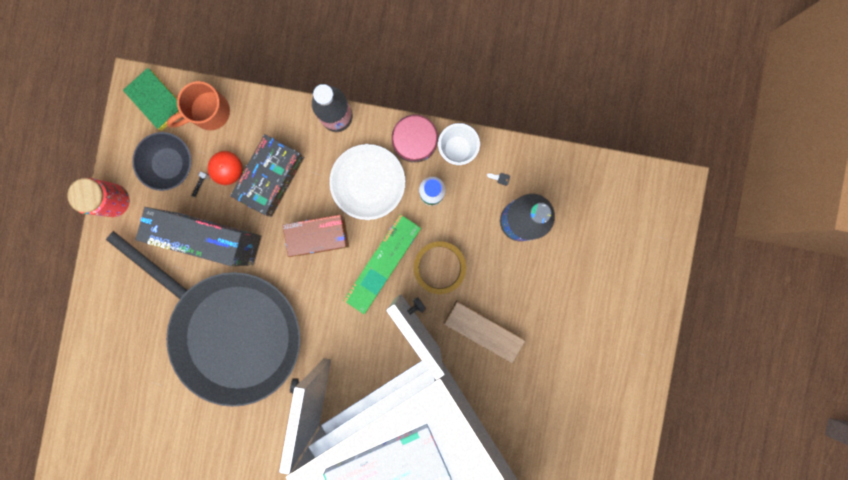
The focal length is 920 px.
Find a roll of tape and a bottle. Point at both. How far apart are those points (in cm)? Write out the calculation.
Roll of tape: at (457, 280), depth ≈ 165.2 cm
Bottle: at (527, 218), depth ≈ 145.5 cm
Difference in the image plane ≈ 14.8 cm
Depth difference = 165.2 - 145.5 = 19.7 cm
Straight-line distance = √(difference in the image plane² + depth difference²) = √(14.8² + 19.7²) = 24.6 cm
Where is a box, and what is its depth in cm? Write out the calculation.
Location: (382, 264)
Opposite edges: (353, 307), (410, 221)
Apparent span = √((410 - 353)² + (307 - 221)²) = 103 px
Physical span ≈ 18.5 cm
Distance = focal length × physical span / apparent span = 920 × 18.5 / 103 = 165.2 cm
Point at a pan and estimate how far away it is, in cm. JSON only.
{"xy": [226, 333], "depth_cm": 169.4}
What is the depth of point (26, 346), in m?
2.514
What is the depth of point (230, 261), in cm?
150.3
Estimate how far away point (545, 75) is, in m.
2.528
